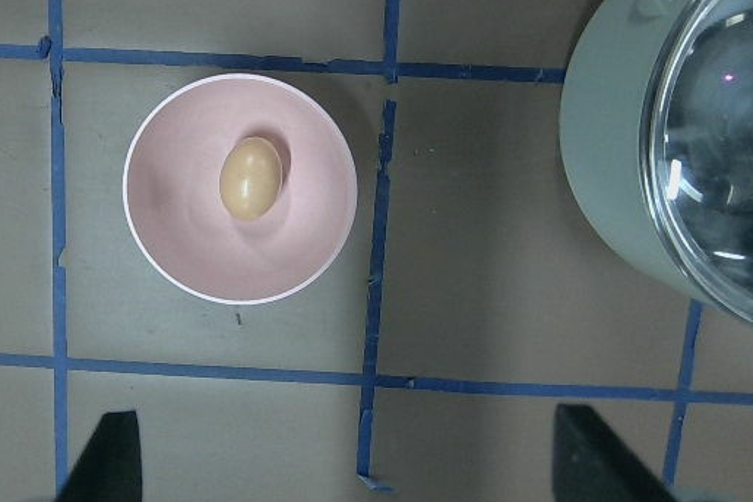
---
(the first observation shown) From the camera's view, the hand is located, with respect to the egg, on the right.
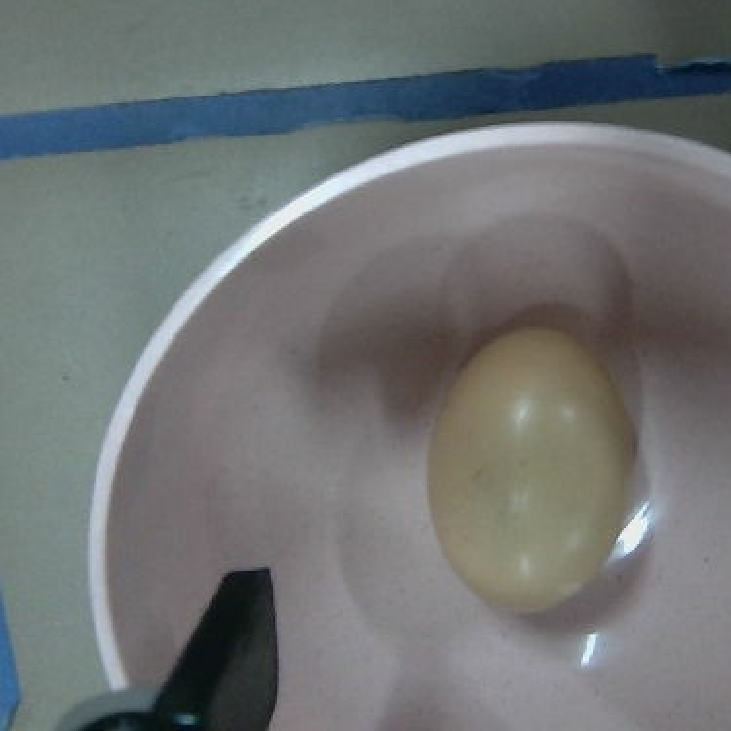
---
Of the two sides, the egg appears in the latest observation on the right.
